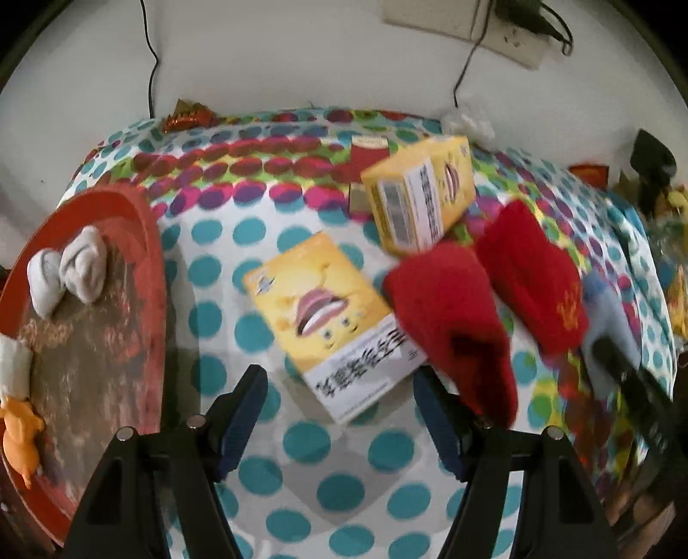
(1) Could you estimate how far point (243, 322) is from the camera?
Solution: 14.6 cm
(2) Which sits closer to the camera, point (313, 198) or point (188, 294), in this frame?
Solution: point (188, 294)
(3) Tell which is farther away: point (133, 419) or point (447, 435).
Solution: point (133, 419)
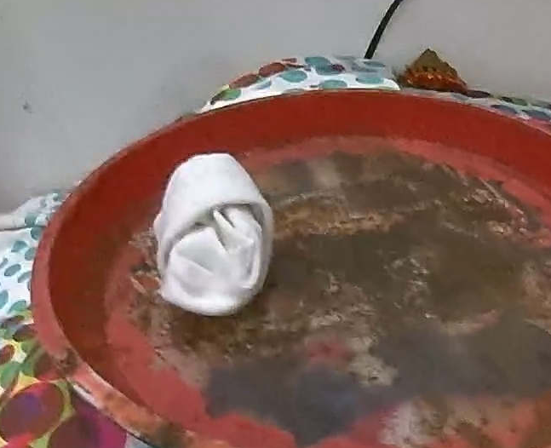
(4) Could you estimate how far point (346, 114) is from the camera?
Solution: 39.0 cm
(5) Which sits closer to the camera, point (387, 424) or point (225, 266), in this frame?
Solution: point (387, 424)
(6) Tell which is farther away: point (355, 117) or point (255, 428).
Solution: point (355, 117)
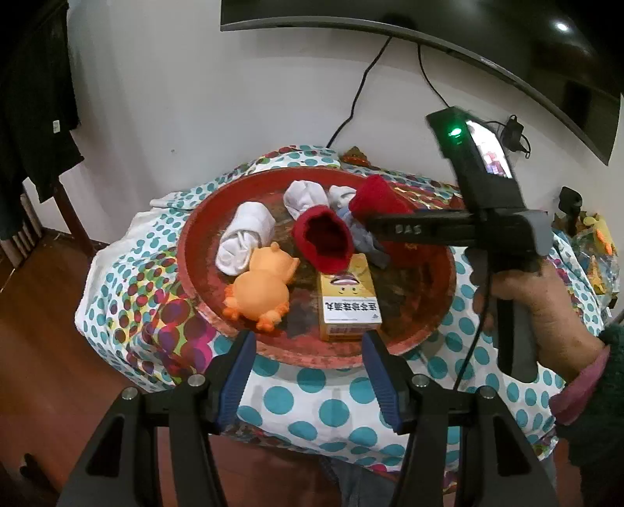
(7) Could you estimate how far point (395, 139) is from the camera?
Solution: 44.4 cm
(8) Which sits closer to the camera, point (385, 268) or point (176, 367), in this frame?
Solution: point (176, 367)
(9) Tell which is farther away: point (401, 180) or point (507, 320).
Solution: point (401, 180)
